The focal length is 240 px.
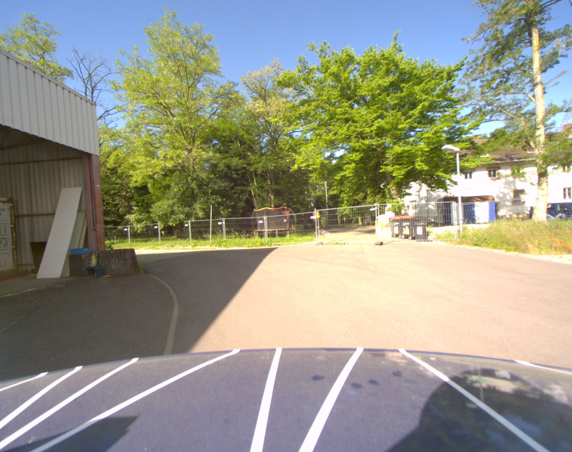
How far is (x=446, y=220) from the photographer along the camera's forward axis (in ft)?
72.1

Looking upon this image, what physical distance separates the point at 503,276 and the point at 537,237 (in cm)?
514

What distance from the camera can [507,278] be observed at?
20.1ft

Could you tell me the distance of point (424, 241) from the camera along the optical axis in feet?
42.8

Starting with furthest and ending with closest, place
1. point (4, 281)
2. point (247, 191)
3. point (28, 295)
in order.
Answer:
point (247, 191) → point (4, 281) → point (28, 295)

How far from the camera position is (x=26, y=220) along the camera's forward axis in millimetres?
7959

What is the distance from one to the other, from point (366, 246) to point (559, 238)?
727 centimetres

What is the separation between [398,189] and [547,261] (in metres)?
12.0

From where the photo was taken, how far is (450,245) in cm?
1181

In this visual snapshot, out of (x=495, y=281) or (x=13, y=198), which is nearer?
(x=495, y=281)

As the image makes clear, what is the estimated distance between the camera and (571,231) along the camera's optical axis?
9304 millimetres

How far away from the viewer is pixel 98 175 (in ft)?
25.7

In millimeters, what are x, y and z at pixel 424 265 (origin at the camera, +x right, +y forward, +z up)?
(4503, 7962, -1306)

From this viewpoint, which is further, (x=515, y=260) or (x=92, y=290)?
(x=515, y=260)

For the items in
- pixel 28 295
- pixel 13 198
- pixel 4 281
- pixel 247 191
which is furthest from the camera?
pixel 247 191

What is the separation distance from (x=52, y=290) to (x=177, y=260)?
5365 millimetres

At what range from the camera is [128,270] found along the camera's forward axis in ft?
24.6

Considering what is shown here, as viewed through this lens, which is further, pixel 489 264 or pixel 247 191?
pixel 247 191

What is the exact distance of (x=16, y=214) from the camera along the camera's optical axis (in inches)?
315

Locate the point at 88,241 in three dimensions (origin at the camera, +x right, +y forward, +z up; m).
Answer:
(-6.51, 7.69, -0.52)

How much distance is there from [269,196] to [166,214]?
14958mm

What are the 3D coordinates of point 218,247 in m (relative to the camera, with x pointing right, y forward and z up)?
(-4.61, 16.11, -1.47)

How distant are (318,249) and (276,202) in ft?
45.6
